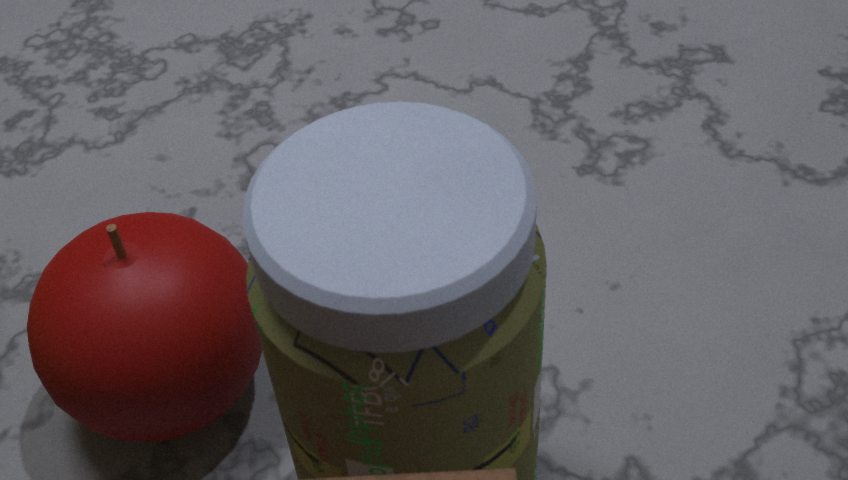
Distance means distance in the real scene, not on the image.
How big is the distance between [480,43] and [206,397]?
19.7cm

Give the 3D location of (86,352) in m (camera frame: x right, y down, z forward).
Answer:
(-0.082, 0.027, 0.259)

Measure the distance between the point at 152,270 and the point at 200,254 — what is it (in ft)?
0.04

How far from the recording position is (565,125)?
37.6cm

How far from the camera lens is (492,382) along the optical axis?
0.668ft

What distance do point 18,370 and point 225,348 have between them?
0.279ft

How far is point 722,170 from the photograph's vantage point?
1.172 ft

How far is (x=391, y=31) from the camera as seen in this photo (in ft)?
1.37

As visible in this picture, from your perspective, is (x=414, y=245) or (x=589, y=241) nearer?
(x=414, y=245)

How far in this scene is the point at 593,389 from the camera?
0.989 feet

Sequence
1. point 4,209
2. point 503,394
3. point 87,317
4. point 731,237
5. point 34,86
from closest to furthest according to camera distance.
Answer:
1. point 503,394
2. point 87,317
3. point 731,237
4. point 4,209
5. point 34,86

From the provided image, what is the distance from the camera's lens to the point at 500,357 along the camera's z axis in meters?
0.20

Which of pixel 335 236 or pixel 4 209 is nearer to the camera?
pixel 335 236

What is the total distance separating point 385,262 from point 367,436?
40 millimetres

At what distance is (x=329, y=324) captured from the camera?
0.19m

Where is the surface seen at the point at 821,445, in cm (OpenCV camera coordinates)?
(10.6, 5.5, 28.5)

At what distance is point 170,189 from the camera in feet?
1.20
